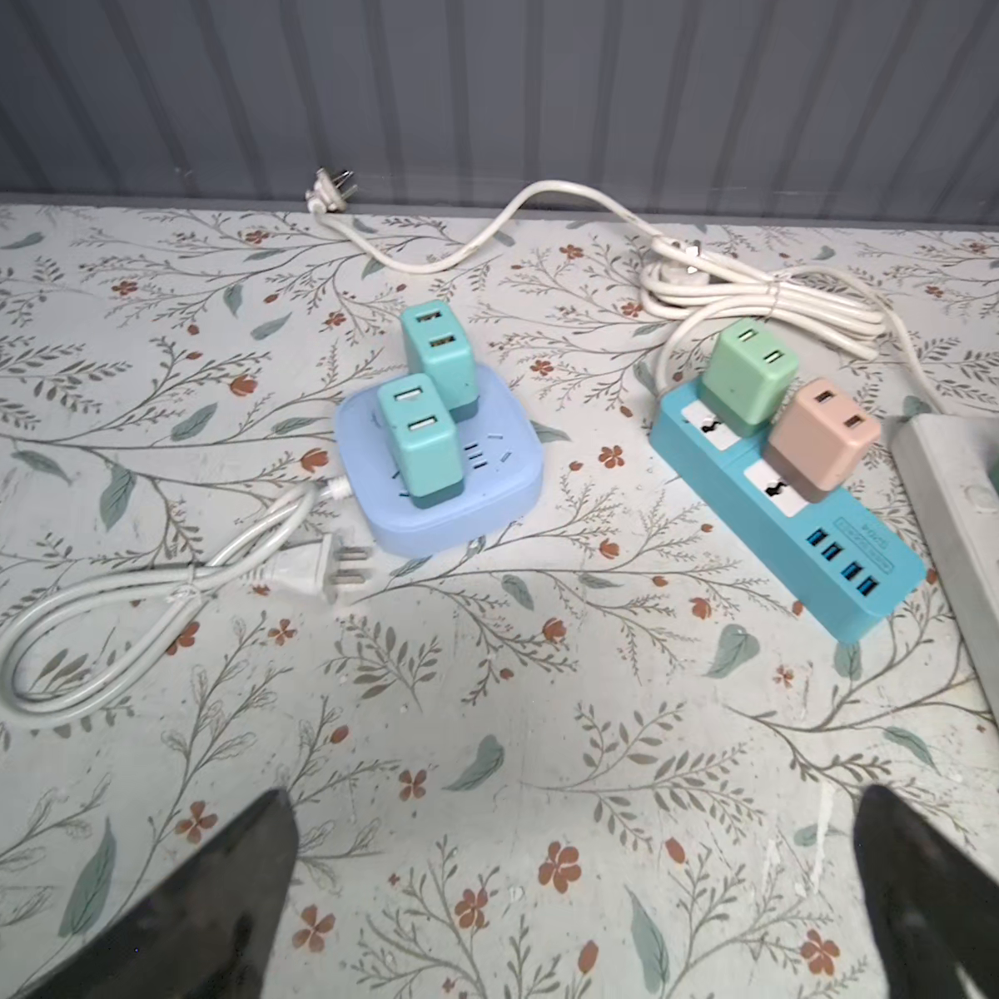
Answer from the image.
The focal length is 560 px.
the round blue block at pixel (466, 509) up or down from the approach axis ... down
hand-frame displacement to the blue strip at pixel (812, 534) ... 0.124 m right, 0.055 m down, 0.185 m forward
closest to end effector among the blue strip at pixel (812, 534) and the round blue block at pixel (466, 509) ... round blue block
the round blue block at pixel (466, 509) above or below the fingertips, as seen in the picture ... above
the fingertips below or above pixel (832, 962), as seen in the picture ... above
